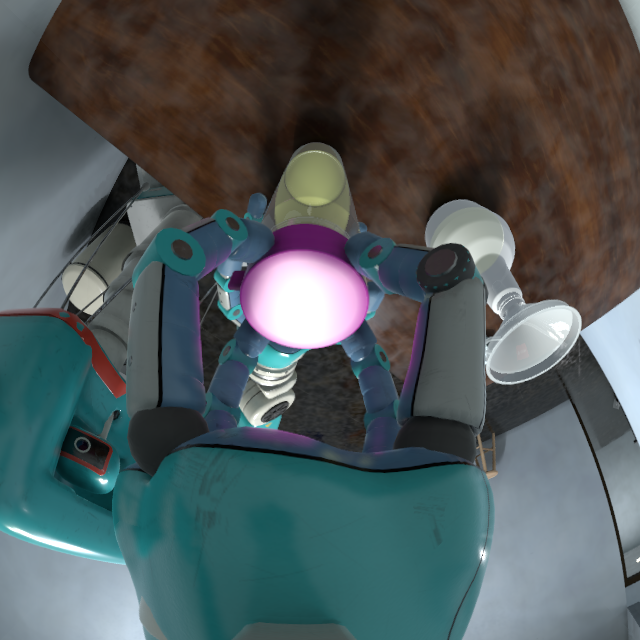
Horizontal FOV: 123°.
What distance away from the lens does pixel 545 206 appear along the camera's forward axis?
30.1 centimetres

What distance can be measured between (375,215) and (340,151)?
8.8 cm

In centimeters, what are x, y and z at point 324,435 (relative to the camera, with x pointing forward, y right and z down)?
(240.2, 3.8, 98.4)

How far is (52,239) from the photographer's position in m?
0.697

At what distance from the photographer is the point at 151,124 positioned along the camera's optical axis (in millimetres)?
244

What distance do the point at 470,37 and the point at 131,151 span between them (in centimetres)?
39.7

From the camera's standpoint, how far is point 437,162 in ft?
0.926

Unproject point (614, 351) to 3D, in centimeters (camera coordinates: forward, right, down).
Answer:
(79.1, 121.8, 13.0)

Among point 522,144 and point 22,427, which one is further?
point 522,144

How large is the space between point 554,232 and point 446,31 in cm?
30.8

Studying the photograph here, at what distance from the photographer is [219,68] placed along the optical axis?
21.1cm

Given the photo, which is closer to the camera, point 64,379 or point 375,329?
point 64,379

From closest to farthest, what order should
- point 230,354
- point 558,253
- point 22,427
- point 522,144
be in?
point 230,354 < point 22,427 < point 522,144 < point 558,253

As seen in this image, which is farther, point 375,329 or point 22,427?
point 375,329

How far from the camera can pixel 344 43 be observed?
19.8cm

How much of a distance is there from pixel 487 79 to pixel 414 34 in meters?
0.092

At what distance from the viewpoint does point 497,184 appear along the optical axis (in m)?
0.292

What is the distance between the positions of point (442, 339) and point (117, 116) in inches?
15.46

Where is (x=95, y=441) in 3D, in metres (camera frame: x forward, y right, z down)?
(0.293, -0.299, 0.162)

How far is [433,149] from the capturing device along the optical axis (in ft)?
0.893

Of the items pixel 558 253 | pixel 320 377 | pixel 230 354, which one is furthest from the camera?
pixel 320 377

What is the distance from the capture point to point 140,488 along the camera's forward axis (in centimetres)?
4.0

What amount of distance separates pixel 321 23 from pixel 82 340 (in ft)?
1.471
